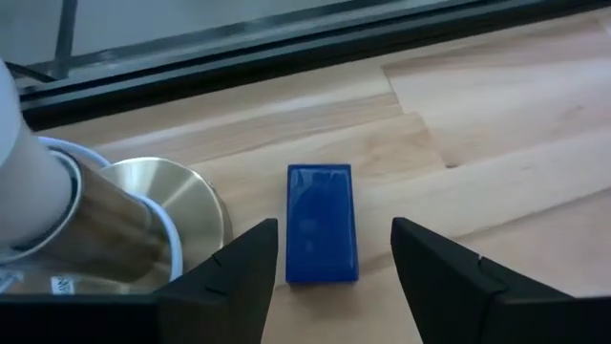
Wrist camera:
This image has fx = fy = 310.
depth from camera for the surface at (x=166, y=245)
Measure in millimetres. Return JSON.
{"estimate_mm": 141}
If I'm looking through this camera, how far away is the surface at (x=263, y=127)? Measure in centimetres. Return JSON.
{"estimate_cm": 19.0}
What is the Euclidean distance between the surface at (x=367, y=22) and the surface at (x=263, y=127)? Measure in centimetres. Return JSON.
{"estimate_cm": 10.1}
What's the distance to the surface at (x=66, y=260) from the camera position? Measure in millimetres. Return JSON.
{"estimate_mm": 101}
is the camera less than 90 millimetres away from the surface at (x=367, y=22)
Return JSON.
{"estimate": false}
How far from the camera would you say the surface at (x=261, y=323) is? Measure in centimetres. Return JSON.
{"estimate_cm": 8.3}
